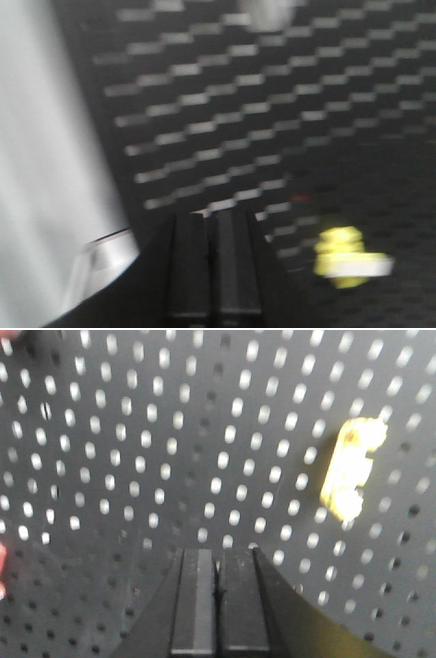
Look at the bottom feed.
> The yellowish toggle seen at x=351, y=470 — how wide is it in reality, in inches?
about 0.9 in
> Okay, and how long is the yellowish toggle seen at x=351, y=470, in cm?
about 5.9 cm
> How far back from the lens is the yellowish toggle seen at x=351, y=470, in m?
about 0.189 m
